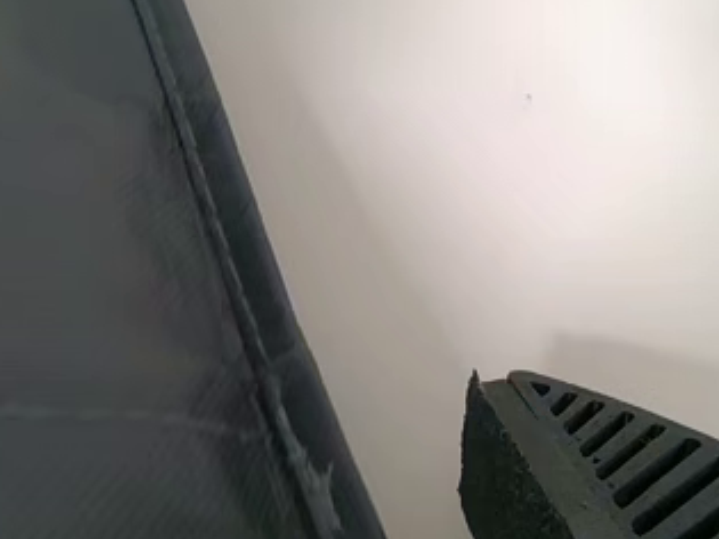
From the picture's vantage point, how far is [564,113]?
0.524ft

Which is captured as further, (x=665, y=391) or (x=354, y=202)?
(x=354, y=202)

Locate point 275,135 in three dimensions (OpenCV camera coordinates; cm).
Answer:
(-1.6, -2.5, 17.0)

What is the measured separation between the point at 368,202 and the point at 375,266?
0.040 feet

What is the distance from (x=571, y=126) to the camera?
0.159 meters

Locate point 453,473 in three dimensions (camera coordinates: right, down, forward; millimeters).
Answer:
(14, 32, 140)

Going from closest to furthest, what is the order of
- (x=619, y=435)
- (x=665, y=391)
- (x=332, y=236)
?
(x=619, y=435), (x=665, y=391), (x=332, y=236)

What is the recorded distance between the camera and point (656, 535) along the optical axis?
0.278 ft

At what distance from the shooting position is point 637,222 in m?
0.150

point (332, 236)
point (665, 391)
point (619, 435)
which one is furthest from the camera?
point (332, 236)

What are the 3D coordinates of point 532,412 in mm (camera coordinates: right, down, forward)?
(20, 17, 107)

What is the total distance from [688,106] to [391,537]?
0.084 m

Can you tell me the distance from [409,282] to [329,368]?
0.065ft

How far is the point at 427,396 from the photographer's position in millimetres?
146

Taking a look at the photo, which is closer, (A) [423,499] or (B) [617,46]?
(A) [423,499]

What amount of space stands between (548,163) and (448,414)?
0.046 meters

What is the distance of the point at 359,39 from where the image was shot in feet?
0.571

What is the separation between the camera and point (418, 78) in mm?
168

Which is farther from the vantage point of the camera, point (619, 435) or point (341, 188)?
point (341, 188)

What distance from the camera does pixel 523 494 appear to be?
0.098 meters

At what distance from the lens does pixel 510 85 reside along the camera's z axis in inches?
6.45

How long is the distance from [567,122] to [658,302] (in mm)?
35
